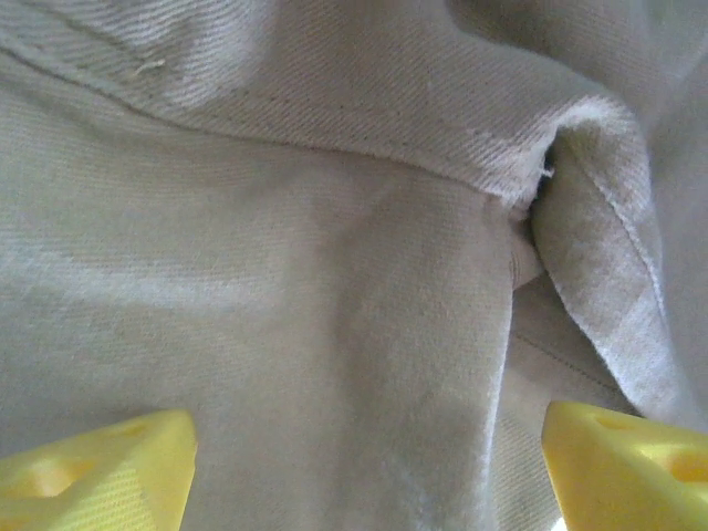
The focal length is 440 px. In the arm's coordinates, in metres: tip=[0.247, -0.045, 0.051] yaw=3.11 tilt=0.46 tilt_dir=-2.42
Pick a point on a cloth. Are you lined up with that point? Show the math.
Cloth: at (332, 277)
Going straight down, the gripper lands at: (340, 394)
Error right in the image ~ -0.001 m
Error up in the image ~ 0.030 m
Image right, in the arm's axes = (cos(yaw), sin(yaw)) = (cos(3.11), sin(3.11)) = (-1.000, 0.032)
Image up, in the arm's axes = (-sin(yaw), cos(yaw)) = (-0.032, -1.000)
Move = error right * image right + error up * image up = -0.001 * (-1.000, 0.032) + 0.030 * (-0.032, -1.000) = (0.000, -0.030) m
Goal = tip + move = (0.247, -0.045) + (0.000, -0.030) = (0.247, -0.075) m
Length of the move = sqrt(0.000**2 + (-0.030)**2) = 0.030 m
Lined up (within 0.02 m)? 0.030 >= 0.02, so no
